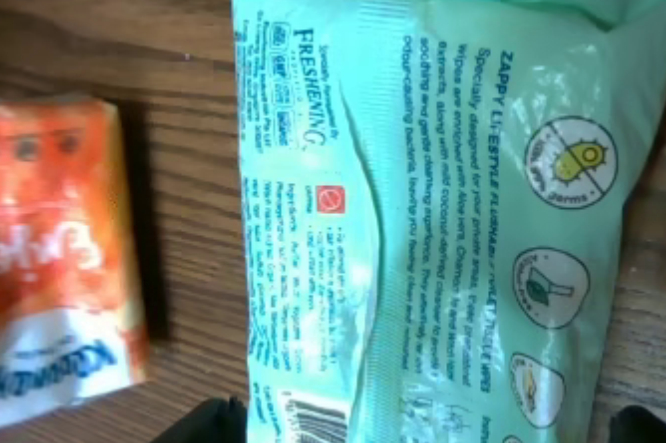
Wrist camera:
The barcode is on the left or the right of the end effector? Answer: Left, as far as I can tell.
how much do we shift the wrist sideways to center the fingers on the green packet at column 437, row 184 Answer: From here, 0.1 cm to the right.
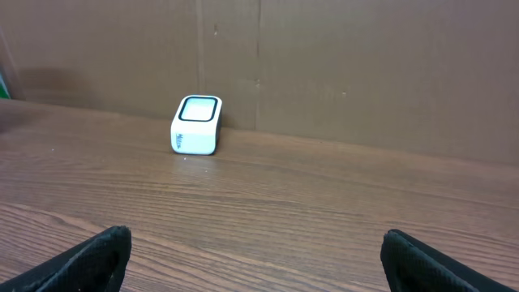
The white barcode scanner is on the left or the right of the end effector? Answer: Left, as far as I can tell.
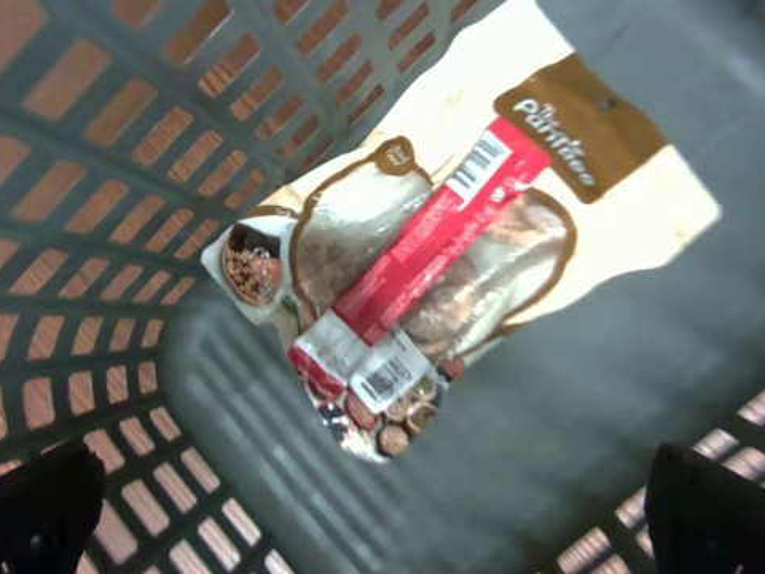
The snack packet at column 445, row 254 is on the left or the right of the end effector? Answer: Right, as far as I can tell.
